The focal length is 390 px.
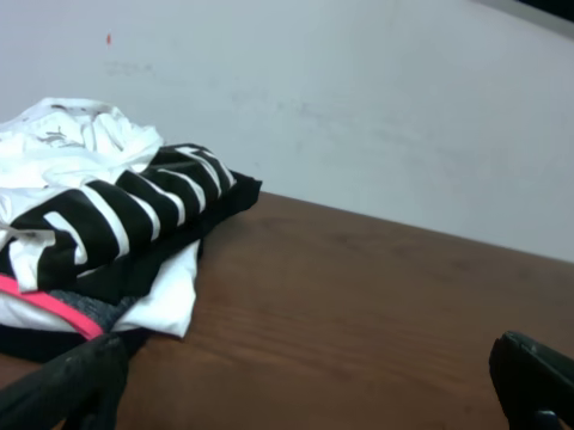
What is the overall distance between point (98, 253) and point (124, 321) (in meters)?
0.065

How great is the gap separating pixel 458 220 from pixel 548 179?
0.170 m

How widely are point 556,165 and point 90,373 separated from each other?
76.7 centimetres

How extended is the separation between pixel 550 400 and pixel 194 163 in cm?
32.2

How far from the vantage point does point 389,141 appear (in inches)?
24.07

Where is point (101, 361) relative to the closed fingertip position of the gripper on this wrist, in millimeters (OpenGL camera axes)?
(-46, 2, 9)

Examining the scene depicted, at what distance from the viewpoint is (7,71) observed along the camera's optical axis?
1.794 ft

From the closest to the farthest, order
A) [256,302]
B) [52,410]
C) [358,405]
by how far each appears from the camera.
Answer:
[52,410] < [358,405] < [256,302]

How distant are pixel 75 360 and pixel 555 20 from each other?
0.700 metres

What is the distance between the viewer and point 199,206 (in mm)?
340

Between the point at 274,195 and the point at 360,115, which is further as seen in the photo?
the point at 274,195

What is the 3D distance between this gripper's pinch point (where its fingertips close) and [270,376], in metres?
0.257

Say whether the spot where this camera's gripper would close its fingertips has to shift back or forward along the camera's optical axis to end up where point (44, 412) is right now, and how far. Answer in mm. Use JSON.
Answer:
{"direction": "back", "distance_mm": 26}

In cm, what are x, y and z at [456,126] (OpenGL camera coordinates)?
(27.0, 14.2, -60.3)

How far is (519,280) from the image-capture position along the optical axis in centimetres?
60.9

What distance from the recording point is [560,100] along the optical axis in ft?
1.935

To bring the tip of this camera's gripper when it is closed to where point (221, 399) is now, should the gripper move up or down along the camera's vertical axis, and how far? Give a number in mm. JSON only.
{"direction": "down", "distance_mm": 108}

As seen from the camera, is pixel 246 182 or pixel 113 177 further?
pixel 246 182

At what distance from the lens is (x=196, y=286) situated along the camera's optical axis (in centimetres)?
40.6

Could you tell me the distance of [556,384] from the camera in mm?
69

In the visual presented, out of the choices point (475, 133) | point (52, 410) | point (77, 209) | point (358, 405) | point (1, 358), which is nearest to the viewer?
point (52, 410)

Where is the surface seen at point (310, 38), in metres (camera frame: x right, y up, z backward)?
(0.033, 0.245, -0.536)

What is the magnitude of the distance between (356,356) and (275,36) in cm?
42.3

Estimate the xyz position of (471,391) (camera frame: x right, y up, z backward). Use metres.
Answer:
(0.182, -0.174, -0.369)

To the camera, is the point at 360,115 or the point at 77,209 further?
the point at 360,115

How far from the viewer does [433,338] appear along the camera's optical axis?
1.398 feet

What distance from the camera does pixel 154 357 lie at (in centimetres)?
31.8
